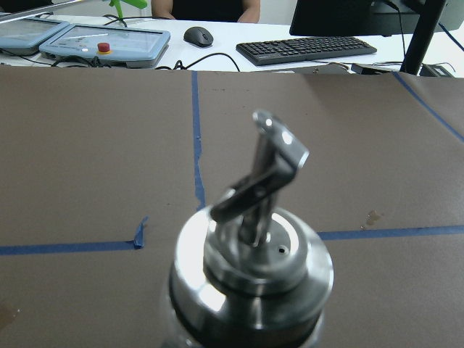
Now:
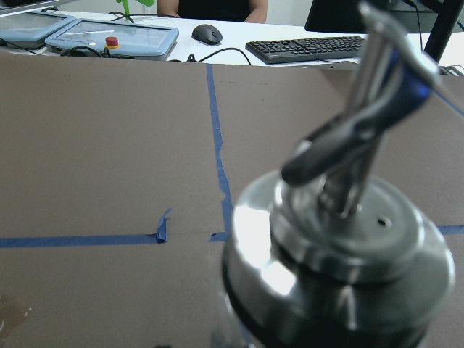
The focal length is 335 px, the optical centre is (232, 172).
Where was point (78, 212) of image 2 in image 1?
[63, 221]
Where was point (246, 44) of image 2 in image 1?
[237, 46]
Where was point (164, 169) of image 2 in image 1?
[145, 178]
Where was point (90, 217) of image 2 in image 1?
[74, 225]
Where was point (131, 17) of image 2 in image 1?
[124, 20]
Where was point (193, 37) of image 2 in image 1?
[184, 39]
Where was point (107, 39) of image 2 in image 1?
[99, 45]
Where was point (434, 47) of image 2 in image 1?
[417, 47]
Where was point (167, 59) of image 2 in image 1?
[158, 64]
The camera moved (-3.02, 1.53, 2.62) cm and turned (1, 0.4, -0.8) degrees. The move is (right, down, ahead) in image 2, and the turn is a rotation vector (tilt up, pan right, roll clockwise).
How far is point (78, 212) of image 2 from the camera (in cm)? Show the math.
Same point in image 1: (63, 221)
Lens distortion: small
Corrected for the turn = (63, 221) rotated by (-1, -0.4, 0.8) degrees = (59, 225)
Parallax in x = 59 - 78 = -19 px
Pixels from centre = 59 - 232 = -173 px
Depth = (focal length · move right - pixels from centre · move ahead) / parallax = (335 · (-3.02) - (-173) · 2.62) / (-19) = (-1011.7 - (-453.26)) / (-19) = -558.44 / (-19) = 29.4 cm
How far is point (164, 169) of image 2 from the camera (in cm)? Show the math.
Same point in image 1: (145, 178)
Lens distortion: small
Corrected for the turn = (145, 178) rotated by (-1, -0.4, 0.8) degrees = (142, 183)
Parallax in x = 142 - 164 = -22 px
Pixels from centre = 142 - 232 = -90 px
Depth = (focal length · move right - pixels from centre · move ahead) / parallax = (335 · (-3.02) - (-90) · 2.62) / (-22) = (-1011.7 - (-235.8)) / (-22) = -775.9 / (-22) = 35.3 cm
